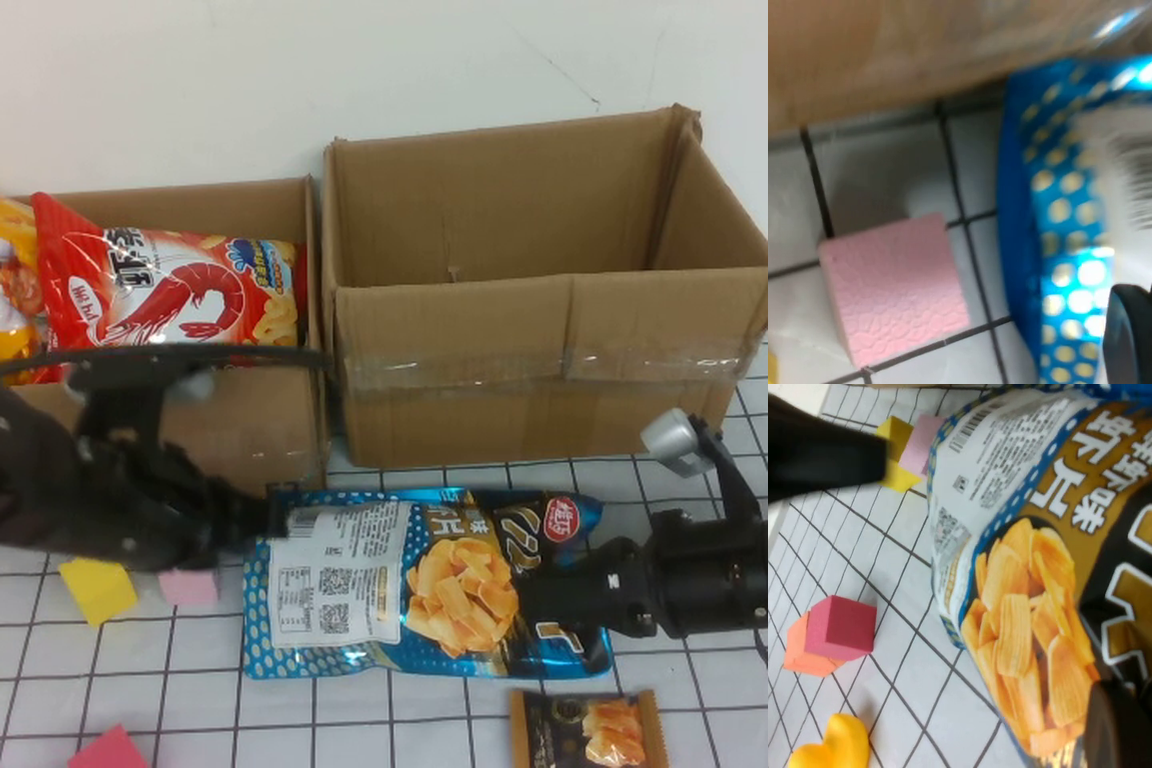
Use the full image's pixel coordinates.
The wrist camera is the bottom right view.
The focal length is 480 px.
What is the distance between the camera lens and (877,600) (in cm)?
34.8

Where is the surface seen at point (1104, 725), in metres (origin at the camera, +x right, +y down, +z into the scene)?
(0.029, 0.031, 0.101)

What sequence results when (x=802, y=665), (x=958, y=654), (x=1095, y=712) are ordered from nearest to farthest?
(x=1095, y=712)
(x=958, y=654)
(x=802, y=665)

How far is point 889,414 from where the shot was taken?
41.4cm

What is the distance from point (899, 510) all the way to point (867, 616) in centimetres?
8.1

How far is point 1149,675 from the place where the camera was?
0.110 meters

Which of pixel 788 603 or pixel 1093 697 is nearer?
pixel 1093 697

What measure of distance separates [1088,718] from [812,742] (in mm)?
315

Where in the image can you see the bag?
(1030, 583)

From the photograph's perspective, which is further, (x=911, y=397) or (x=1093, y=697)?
(x=911, y=397)

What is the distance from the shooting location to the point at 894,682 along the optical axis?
1.000 feet

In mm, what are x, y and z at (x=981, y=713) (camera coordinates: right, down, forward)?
(11, 69, 241)

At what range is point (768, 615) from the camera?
525mm

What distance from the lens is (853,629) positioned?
0.338 meters

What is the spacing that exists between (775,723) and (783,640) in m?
0.081

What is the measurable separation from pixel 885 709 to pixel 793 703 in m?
0.159

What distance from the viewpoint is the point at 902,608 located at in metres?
0.320

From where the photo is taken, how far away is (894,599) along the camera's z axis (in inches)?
13.03
